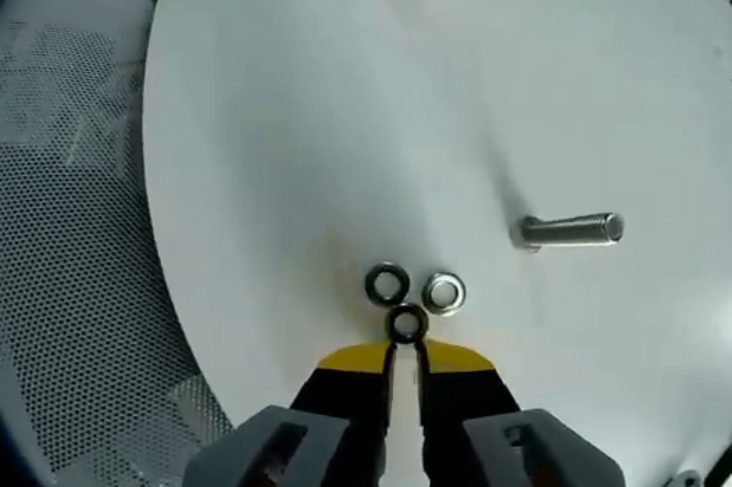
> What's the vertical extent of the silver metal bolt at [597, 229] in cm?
about 6.0 centimetres
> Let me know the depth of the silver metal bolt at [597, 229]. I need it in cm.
about 6.9 centimetres
